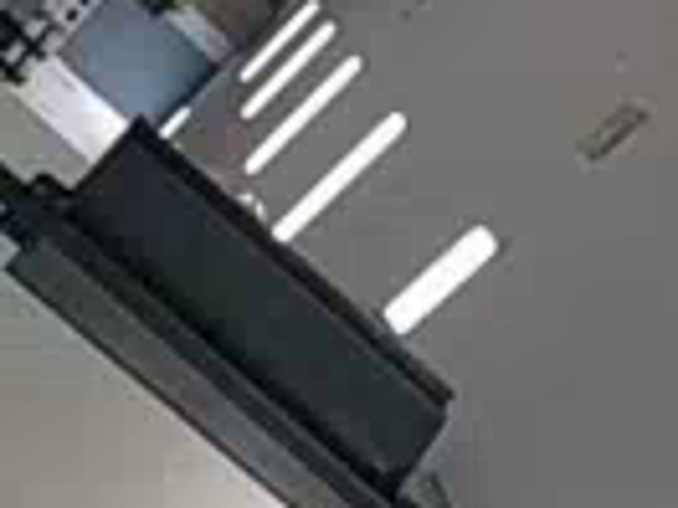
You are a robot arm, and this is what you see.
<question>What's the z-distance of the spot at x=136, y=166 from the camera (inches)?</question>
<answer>65.4 inches</answer>
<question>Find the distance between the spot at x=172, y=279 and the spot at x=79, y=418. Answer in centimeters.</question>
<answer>85.7 centimeters</answer>
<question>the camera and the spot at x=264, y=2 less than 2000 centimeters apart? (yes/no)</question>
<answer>Yes</answer>
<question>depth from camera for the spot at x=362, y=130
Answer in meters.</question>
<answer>6.570 meters</answer>
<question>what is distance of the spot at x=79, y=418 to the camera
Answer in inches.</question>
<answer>94.8 inches</answer>
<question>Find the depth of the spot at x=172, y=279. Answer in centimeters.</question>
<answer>168.2 centimeters</answer>
